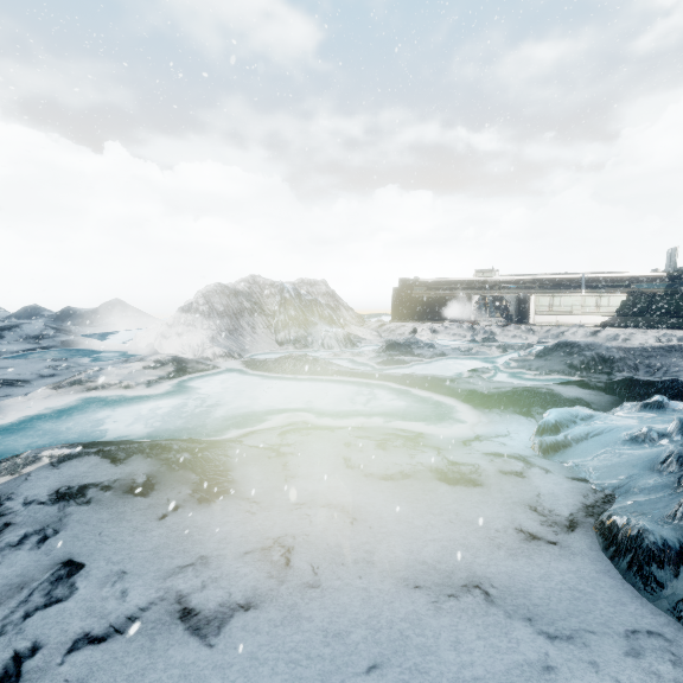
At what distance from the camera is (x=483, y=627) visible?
467 centimetres

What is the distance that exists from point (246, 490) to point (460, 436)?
254 inches

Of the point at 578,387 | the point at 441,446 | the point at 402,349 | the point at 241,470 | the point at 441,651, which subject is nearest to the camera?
the point at 441,651

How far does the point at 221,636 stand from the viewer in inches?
181

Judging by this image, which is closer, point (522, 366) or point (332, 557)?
point (332, 557)

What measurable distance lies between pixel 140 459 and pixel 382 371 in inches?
524

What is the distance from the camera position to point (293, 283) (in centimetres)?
3901

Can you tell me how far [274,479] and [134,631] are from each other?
4214 millimetres

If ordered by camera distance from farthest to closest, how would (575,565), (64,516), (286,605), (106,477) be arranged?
(106,477) > (64,516) > (575,565) > (286,605)

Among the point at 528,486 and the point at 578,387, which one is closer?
the point at 528,486

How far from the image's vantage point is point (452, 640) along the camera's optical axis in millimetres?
4489

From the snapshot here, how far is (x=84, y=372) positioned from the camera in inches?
756

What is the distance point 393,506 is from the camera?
7.45 meters

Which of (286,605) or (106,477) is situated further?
(106,477)

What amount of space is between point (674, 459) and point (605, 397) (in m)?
7.21

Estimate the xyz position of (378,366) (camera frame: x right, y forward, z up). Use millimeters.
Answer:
(2173, 21987, -1498)

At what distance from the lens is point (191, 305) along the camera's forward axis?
91.5 feet

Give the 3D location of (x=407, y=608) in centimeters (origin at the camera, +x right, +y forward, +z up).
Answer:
(87, 497, -352)

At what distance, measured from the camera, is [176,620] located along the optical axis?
478 cm

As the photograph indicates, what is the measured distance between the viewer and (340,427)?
12059 millimetres

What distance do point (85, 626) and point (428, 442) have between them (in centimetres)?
810

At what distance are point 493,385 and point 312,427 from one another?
27.7ft

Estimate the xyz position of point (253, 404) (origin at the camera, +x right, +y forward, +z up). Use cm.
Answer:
(-369, 1587, -267)
